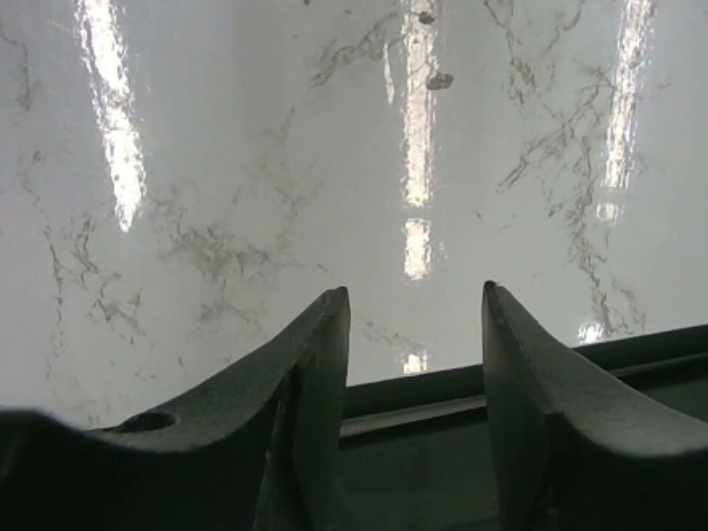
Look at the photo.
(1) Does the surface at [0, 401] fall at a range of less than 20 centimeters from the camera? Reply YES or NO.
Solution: NO.
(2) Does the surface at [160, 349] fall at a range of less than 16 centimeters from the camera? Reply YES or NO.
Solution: NO.
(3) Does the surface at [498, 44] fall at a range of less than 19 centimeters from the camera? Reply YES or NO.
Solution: NO.
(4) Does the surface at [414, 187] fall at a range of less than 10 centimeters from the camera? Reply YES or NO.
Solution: NO.
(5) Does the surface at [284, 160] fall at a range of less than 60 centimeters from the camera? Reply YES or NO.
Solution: YES.
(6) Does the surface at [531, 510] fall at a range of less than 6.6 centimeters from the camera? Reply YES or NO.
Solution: NO.
